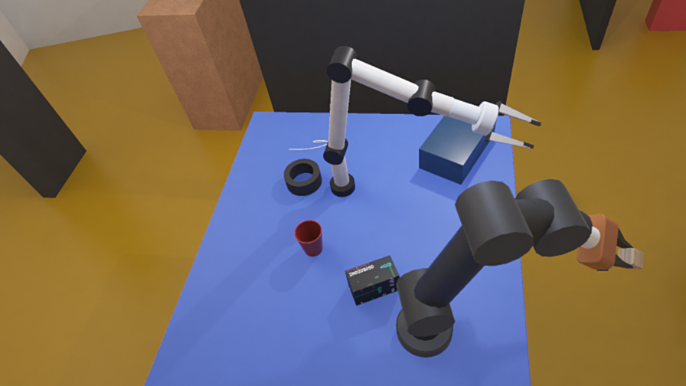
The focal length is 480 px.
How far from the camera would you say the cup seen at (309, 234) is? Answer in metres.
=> About 1.34 metres.
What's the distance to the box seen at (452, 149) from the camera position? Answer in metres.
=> About 1.40 metres.
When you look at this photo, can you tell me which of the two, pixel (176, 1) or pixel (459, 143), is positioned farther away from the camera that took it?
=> Pixel (176, 1).
